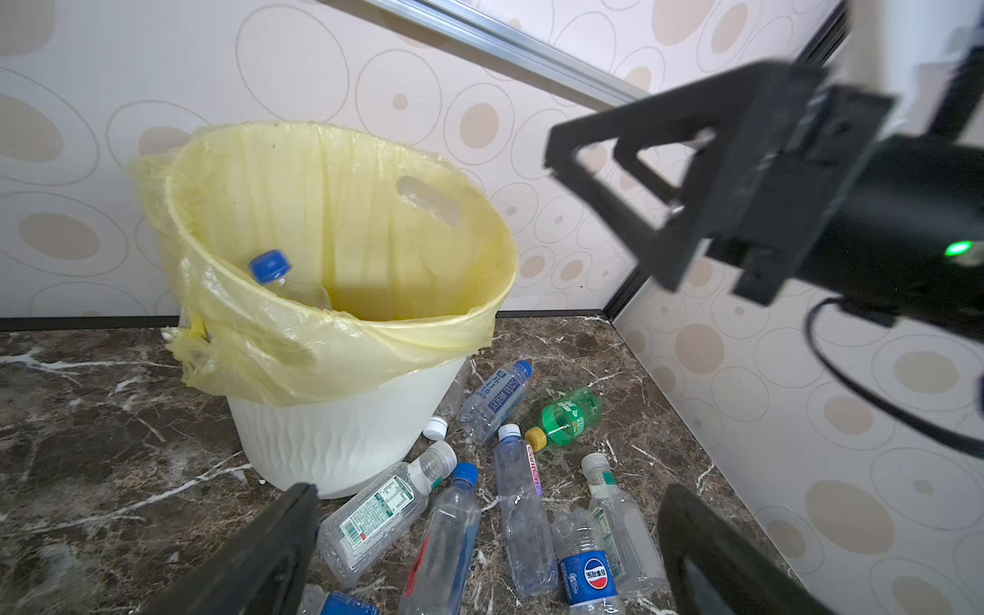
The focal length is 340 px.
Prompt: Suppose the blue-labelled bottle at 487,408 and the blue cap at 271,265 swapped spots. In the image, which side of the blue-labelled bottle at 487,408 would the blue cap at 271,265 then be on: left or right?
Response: right

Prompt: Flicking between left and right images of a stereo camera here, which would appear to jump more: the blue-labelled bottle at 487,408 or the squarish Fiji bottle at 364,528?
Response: the squarish Fiji bottle

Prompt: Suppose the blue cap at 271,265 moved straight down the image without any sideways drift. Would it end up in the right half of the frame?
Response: no

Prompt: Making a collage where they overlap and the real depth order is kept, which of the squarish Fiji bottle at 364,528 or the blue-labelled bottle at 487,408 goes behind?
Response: the blue-labelled bottle

